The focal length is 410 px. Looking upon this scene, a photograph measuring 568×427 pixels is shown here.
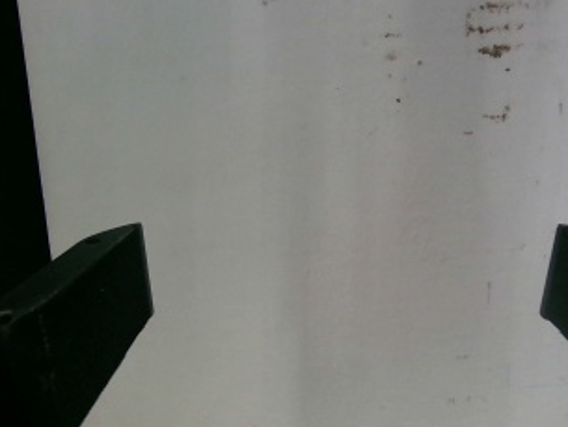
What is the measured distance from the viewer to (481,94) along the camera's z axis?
204mm

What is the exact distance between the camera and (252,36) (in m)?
0.203

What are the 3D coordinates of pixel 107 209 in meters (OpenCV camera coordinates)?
(-0.092, -0.002, 0.217)

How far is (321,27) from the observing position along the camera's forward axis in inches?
7.93

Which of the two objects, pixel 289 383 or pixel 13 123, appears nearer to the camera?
pixel 289 383

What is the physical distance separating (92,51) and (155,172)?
0.066 metres

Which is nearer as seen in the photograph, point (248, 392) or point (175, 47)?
point (175, 47)

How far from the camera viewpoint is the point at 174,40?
20.4cm

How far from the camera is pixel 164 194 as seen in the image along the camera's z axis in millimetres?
215

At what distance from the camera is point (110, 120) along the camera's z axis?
0.210 metres

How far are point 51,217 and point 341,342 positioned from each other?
16.9 cm

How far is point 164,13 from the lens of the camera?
0.664ft

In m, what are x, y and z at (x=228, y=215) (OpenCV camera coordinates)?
(-0.029, 0.001, 0.215)

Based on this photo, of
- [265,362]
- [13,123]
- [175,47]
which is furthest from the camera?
[13,123]

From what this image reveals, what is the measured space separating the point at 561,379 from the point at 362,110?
0.193 metres

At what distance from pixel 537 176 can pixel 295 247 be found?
136 millimetres

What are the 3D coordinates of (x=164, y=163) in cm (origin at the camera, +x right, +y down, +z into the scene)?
(-6.1, -2.6, 21.2)

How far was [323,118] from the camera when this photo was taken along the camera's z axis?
207mm

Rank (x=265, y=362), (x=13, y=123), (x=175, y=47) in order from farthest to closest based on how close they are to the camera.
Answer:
1. (x=13, y=123)
2. (x=265, y=362)
3. (x=175, y=47)

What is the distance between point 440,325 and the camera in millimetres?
221

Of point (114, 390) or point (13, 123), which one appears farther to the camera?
point (13, 123)

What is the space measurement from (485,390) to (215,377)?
155 mm
